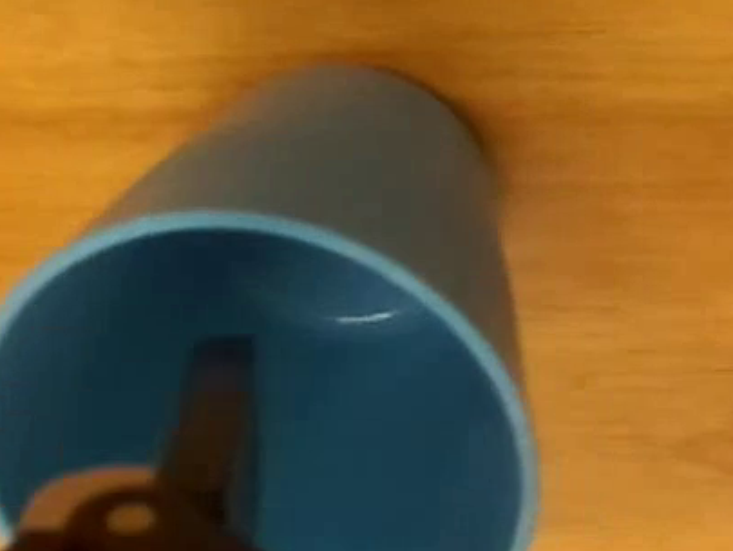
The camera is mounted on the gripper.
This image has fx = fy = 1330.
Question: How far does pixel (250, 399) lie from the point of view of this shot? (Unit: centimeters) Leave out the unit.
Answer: 14.1

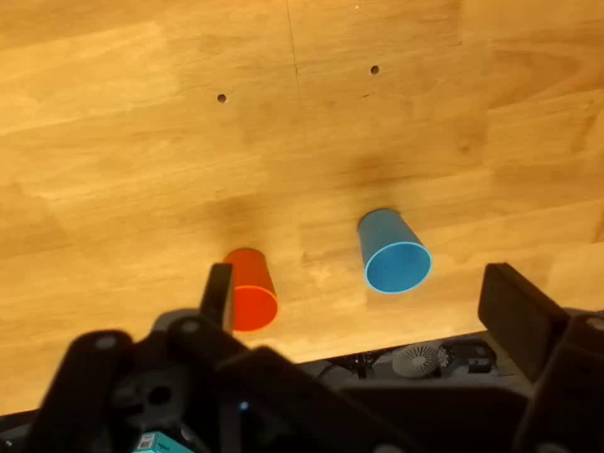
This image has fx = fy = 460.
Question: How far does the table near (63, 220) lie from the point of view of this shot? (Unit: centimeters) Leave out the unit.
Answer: 54.9

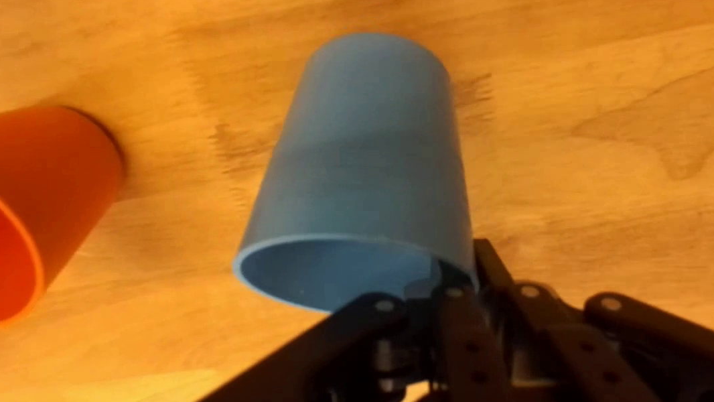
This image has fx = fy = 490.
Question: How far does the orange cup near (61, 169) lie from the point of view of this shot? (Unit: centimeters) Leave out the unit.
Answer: 20.8

